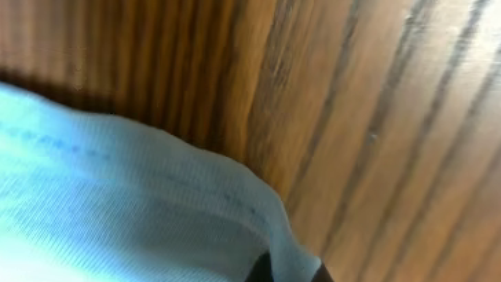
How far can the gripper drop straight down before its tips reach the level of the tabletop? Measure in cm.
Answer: 1.6 centimeters
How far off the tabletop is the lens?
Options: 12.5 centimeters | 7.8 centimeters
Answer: 7.8 centimeters
